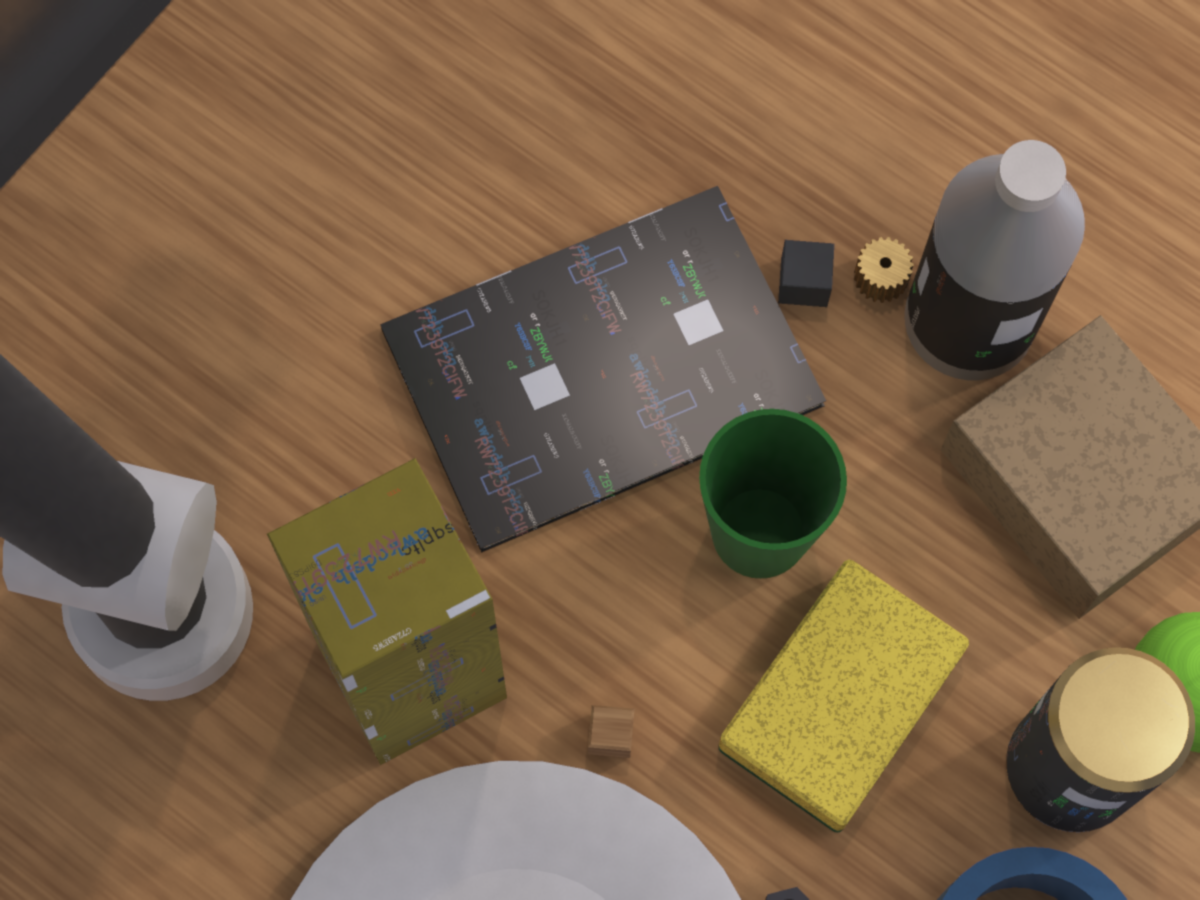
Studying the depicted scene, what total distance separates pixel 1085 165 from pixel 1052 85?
0.164ft

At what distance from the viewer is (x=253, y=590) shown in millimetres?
1211

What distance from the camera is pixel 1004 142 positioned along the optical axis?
1291 millimetres

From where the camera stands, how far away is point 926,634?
117.8cm

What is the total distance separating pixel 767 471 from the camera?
3.950 ft

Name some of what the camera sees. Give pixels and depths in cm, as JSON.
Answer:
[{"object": "book", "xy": [598, 366], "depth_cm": 124.0}, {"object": "can", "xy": [1100, 740], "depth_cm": 106.6}]

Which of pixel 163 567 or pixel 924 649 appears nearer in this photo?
pixel 163 567

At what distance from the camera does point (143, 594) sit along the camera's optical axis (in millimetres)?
1042

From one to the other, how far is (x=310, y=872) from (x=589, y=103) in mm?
439

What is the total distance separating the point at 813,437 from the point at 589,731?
7.12 inches

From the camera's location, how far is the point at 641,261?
1.258m

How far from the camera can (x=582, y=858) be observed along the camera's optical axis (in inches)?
45.75

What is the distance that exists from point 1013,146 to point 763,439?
0.625ft

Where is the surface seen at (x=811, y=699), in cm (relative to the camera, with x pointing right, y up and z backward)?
(10.3, -12.2, -116.8)

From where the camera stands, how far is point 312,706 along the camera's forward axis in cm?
119.3

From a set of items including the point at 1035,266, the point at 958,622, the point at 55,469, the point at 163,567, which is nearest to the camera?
the point at 55,469

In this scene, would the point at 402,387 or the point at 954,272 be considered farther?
the point at 402,387

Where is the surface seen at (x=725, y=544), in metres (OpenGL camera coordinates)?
(0.061, -0.046, -1.160)
